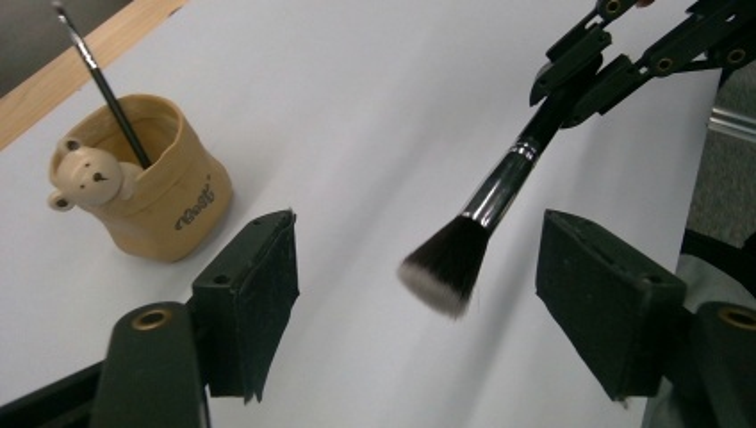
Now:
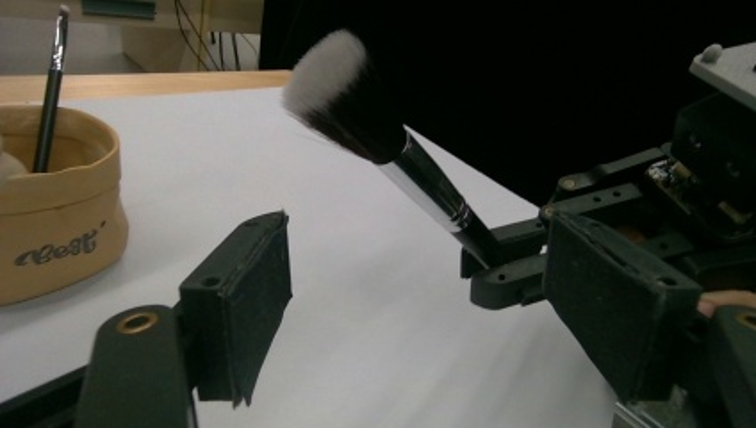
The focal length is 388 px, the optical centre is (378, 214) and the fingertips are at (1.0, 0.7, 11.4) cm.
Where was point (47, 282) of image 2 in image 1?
[200, 231]
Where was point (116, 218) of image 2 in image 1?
[214, 167]
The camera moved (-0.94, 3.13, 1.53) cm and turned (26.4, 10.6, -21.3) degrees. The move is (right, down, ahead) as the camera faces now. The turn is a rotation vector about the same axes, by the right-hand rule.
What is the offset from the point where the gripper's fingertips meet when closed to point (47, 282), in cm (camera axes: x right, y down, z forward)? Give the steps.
In image 1: (200, 231)
Lens distortion: small
With the camera's turn undone = (200, 231) rotated by (-26.4, -10.6, 21.3) degrees = (51, 335)
Disparity in y = 335 - 282 = 53 px
Pixels from centre = 335 - 214 = 121 px
Depth = (focal length · move down - pixels from centre · move ahead) / disparity = (388 · 3.13 - 121 · 1.53) / 53 = (1214.44 - 185.13) / 53 = 1029.31 / 53 = 19.4 cm
Right of the camera ≈ -16.8 cm
Down from the camera ≈ 3.4 cm
Offset = (right, down, depth) - fingertips = (-16.8, 3.4, 19.4) - (1.0, 0.7, 11.4) = (-17.8, 2.7, 8.0) cm
Between the fingers? no
